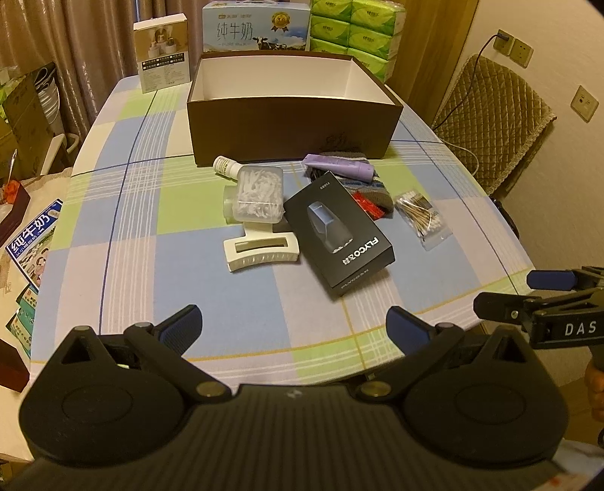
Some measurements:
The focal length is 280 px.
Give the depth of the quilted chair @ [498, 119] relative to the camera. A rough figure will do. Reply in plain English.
70 centimeters or so.

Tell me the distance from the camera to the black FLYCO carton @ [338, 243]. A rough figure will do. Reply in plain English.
It's 31 centimeters away.

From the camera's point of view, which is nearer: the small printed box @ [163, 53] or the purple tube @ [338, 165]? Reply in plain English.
The purple tube is the nearer one.

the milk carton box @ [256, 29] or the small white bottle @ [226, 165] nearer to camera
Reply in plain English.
The closer one is the small white bottle.

